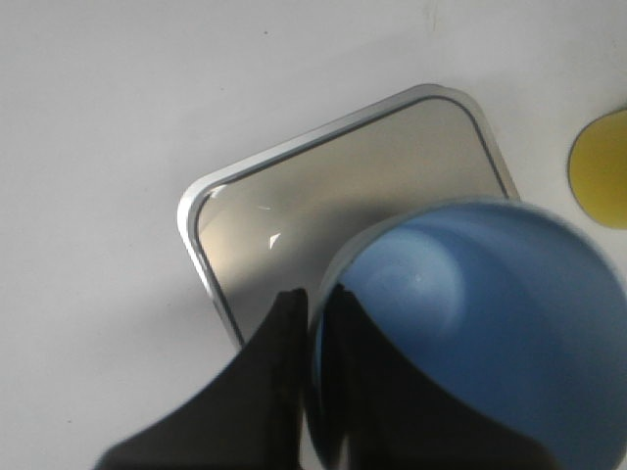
<question>Please tell me the depth of the surface at column 448, row 280 as seen from the camera.
A) 5.1cm B) 9.6cm C) 2.7cm D) 18.0cm</question>
<answer>D</answer>
<question>Please tell me the depth of the surface at column 378, row 197 as seen from the camera.
A) 10.2cm B) 20.5cm</question>
<answer>B</answer>
<question>Please tell me the depth of the surface at column 204, row 62 as seen from the camera.
A) 35.7cm B) 23.4cm</question>
<answer>B</answer>
<question>Please tell me the depth of the surface at column 31, row 23 as seen from the camera.
A) 15.8cm B) 22.4cm</question>
<answer>B</answer>
<question>Please tell me the depth of the surface at column 447, row 105 as seen from the camera.
A) 5.0cm B) 21.2cm C) 10.3cm D) 43.5cm</question>
<answer>B</answer>
<question>Please tell me the depth of the surface at column 231, row 272 as seen from the camera.
A) 43.9cm B) 29.4cm C) 65.5cm D) 19.7cm</question>
<answer>D</answer>
<question>What is the depth value of the surface at column 326, row 392?
A) 10.1cm B) 20.9cm</question>
<answer>A</answer>
